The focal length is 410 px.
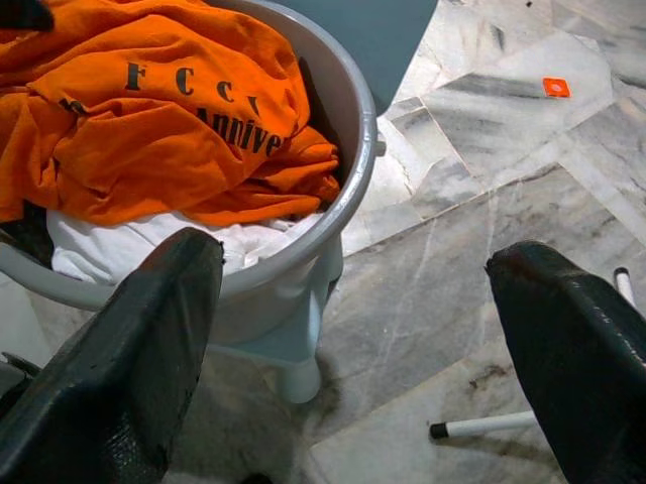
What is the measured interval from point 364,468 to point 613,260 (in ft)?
2.383

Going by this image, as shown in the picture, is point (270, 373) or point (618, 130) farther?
point (618, 130)

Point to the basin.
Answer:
[348, 151]

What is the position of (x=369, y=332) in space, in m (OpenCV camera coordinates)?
(0.092, 0.183, 0.836)

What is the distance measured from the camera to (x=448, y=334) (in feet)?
2.770

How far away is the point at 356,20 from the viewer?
16.13 inches

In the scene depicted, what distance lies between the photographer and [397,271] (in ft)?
2.935

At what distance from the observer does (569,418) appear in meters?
0.072

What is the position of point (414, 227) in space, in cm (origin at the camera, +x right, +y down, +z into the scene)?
(20.6, -3.6, 94.3)

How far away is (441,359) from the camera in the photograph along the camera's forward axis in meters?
0.823

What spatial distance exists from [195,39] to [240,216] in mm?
140

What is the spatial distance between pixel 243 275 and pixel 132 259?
0.084 m

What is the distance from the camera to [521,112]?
3.602 ft

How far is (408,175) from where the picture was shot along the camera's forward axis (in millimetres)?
1001

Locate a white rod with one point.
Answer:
(485, 425)

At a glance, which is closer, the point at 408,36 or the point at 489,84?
the point at 408,36

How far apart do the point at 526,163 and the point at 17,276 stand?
1071mm

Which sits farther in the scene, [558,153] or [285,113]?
[558,153]

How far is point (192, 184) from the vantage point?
0.975ft
